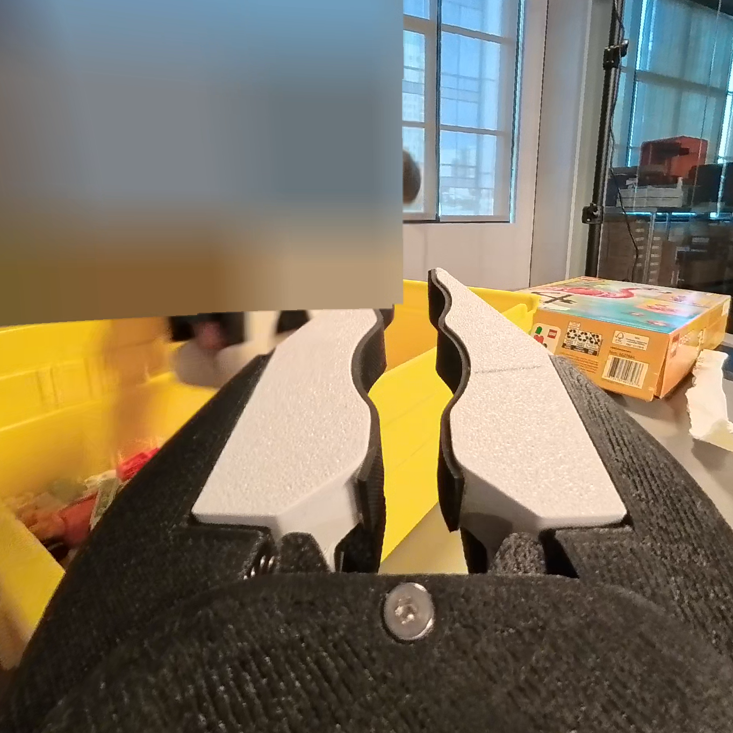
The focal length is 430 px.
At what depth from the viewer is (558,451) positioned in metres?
0.073

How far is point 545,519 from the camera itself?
64 millimetres

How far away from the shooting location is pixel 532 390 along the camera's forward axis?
0.084m

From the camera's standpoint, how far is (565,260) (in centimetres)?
321.5

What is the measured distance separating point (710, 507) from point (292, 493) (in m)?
0.064

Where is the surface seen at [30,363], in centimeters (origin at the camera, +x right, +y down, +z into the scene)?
(-17.1, -0.6, 24.8)

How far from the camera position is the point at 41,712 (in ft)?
0.182

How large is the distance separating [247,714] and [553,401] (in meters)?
0.064

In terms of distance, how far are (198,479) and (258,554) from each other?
17 mm

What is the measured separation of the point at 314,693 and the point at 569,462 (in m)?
0.047

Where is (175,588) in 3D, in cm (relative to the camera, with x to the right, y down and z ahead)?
(-2.4, 2.7, 6.4)

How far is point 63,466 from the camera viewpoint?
0.272 meters

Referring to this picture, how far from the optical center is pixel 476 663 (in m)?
0.050

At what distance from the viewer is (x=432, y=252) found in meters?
3.218

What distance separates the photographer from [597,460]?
71mm

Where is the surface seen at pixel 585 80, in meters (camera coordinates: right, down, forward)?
(1.705, -2.216, 2.892)
